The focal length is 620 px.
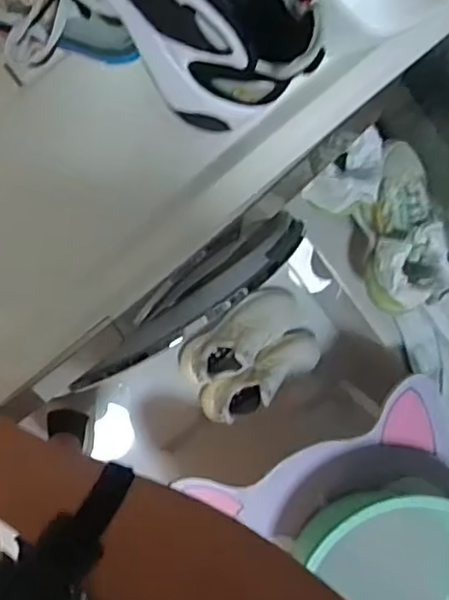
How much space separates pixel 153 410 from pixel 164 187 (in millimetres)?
1049

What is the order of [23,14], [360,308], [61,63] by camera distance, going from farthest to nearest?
[360,308]
[61,63]
[23,14]

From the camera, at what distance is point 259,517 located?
1.24 meters

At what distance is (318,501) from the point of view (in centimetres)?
125.5

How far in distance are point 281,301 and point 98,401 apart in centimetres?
50.2

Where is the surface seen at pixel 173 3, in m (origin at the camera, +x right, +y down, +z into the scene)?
(-0.035, -0.183, 0.397)

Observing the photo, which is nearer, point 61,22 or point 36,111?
point 61,22

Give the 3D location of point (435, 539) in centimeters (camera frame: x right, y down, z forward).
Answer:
(38.3, 45.2, 123.0)

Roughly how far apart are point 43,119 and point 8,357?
0.653 ft

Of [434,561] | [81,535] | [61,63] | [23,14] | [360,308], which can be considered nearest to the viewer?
[81,535]

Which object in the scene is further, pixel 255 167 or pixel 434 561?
pixel 434 561

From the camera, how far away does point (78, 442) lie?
1.37 m

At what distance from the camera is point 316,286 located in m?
1.57

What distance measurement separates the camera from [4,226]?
0.49 metres

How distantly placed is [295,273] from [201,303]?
2.685ft

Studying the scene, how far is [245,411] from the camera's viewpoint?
158.4 centimetres

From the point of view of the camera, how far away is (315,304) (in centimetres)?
157.8

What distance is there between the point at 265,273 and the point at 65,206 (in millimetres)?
373

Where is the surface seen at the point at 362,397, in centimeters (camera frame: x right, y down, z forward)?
(29.7, 22.3, 147.1)

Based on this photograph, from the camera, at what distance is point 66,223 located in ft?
1.65

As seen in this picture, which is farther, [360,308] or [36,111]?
[360,308]

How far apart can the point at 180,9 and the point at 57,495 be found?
1.049 feet

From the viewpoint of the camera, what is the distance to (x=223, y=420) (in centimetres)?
143.5
